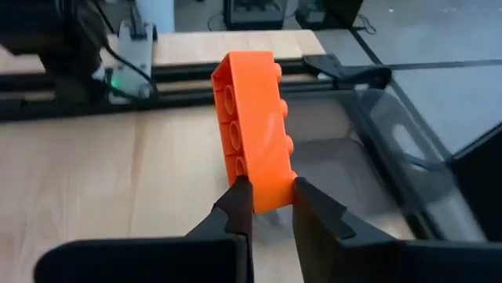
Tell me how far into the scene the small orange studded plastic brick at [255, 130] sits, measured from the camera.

10.0 centimeters.

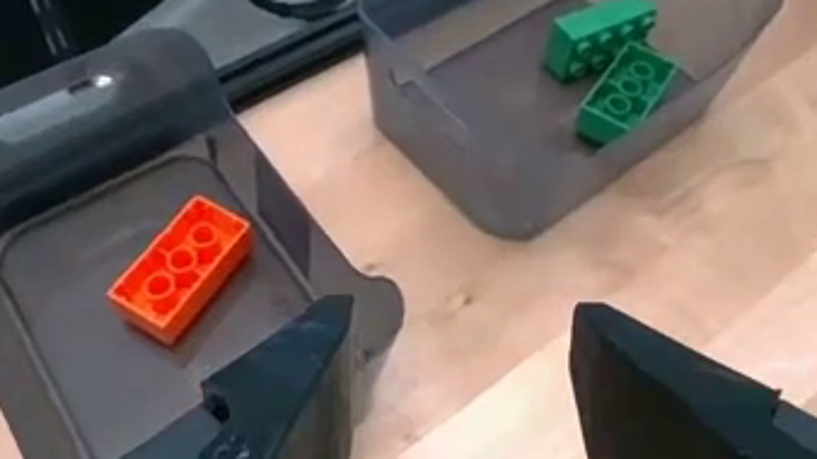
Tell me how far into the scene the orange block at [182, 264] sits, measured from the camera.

36.4 centimeters.

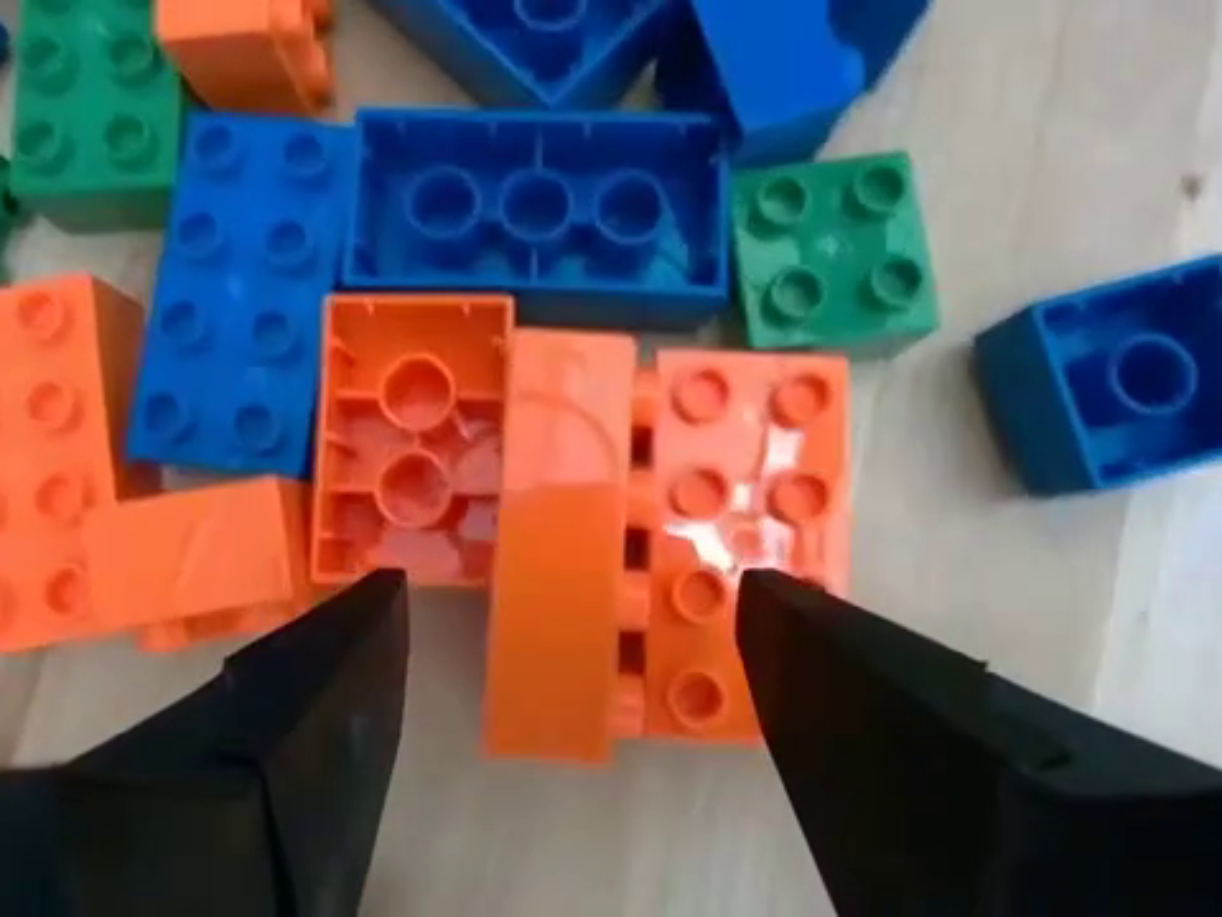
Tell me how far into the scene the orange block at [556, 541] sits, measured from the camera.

12.0 centimeters.

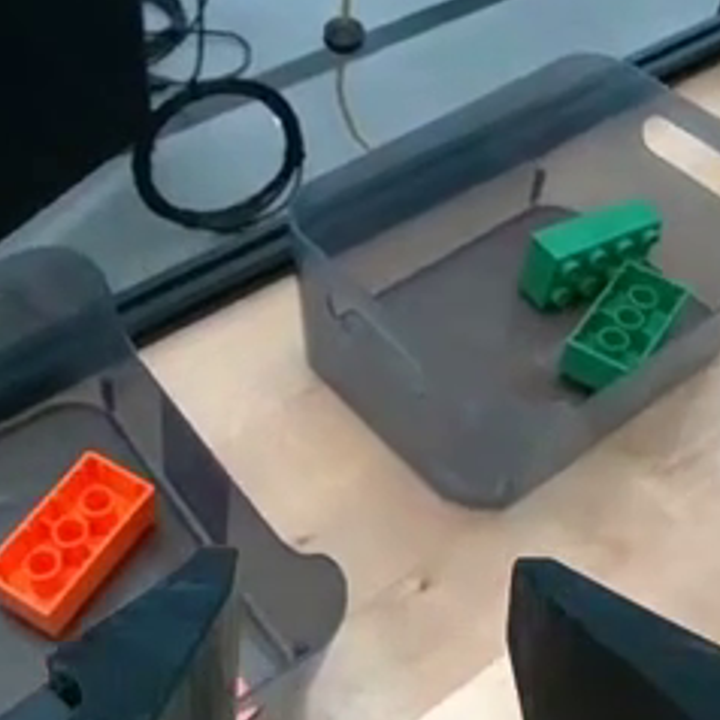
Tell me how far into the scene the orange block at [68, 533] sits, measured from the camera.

36.9 centimeters.

